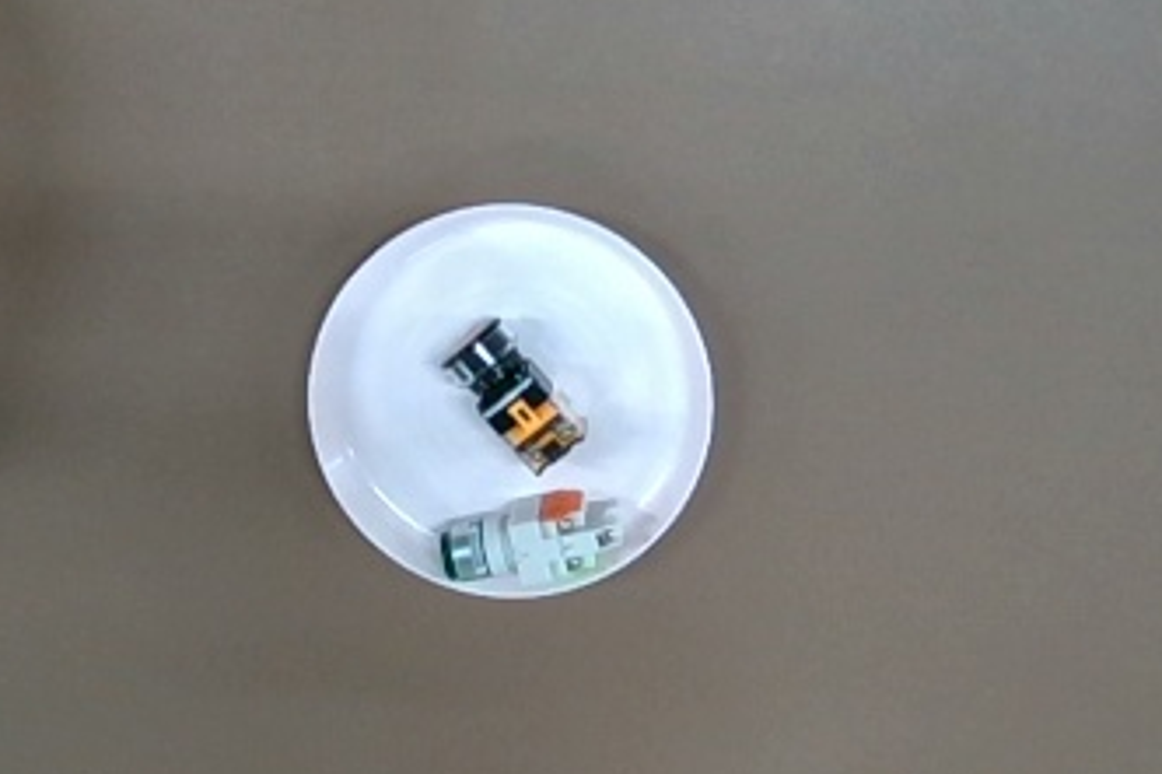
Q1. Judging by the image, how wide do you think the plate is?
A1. 184 millimetres

